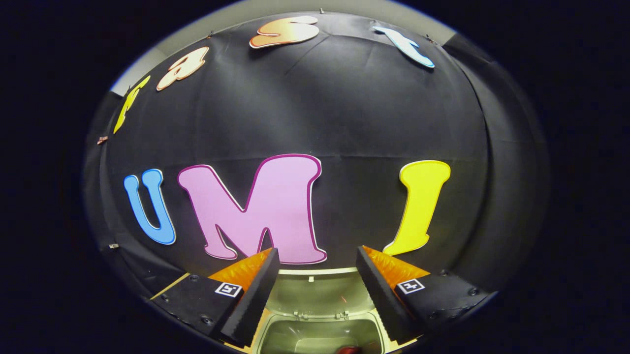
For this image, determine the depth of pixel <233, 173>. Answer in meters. 0.295 m
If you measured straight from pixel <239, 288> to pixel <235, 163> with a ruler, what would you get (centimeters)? 28.1 cm
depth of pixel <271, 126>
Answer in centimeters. 28.1 cm
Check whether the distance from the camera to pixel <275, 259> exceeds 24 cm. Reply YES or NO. NO
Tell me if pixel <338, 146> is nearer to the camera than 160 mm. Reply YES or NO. NO
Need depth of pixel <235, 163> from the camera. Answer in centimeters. 29.2 cm
